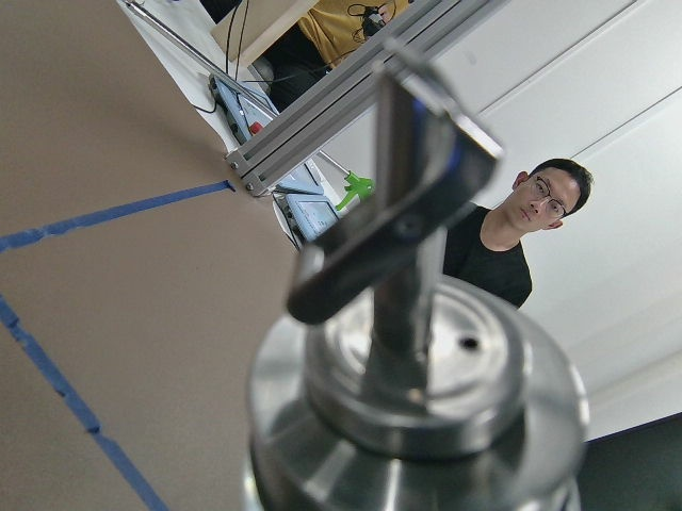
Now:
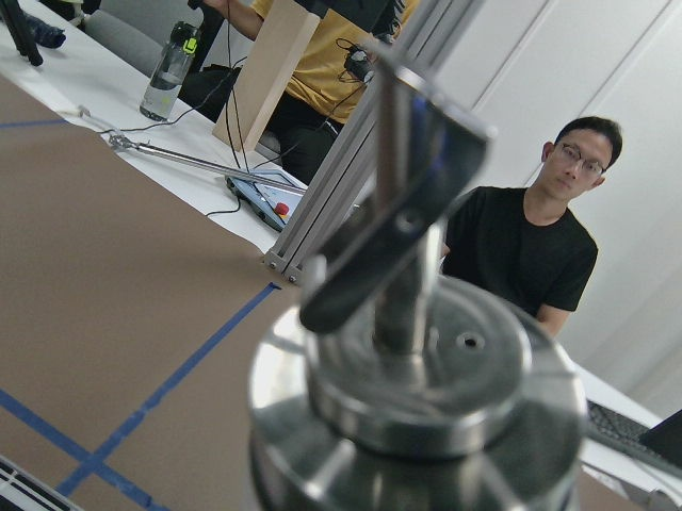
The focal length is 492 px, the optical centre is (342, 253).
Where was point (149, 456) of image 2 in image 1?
[34, 279]
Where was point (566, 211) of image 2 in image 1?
[518, 243]
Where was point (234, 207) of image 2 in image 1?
[210, 108]
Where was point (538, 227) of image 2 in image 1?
[488, 250]
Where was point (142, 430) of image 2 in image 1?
[34, 251]
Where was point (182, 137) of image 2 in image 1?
[178, 21]
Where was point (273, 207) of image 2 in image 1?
[249, 124]
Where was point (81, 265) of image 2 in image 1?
[26, 64]
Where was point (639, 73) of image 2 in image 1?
[622, 150]
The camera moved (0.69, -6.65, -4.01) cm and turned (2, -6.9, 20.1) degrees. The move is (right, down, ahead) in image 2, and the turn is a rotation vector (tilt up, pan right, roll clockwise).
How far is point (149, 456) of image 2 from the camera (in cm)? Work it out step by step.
In image 1: (34, 279)
Lens distortion: small
Corrected for the turn = (34, 279) rotated by (-2, 6.9, -20.1) degrees = (137, 382)
Shift in y = 382 - 456 = -74 px
Pixels from centre = 382 - 253 = 129 px
Depth = (focal length × move down - pixels from centre × move ahead) / shift = (492 × (-6.65) - 129 × (-4.01)) / (-74) = (-3271.8 - (-517.29)) / (-74) = -2754.51 / (-74) = 37.2 cm
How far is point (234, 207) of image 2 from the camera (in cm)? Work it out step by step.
In image 1: (210, 108)
Lens distortion: small
Corrected for the turn = (210, 108) rotated by (-2, 6.9, -20.1) degrees = (235, 172)
Shift in y = 172 - 207 = -35 px
Pixels from centre = 172 - 253 = -81 px
Depth = (focal length × move down - pixels from centre × move ahead) / shift = (492 × (-6.65) - (-81) × (-4.01)) / (-35) = (-3271.8 - 324.81) / (-35) = -3596.61 / (-35) = 102.8 cm
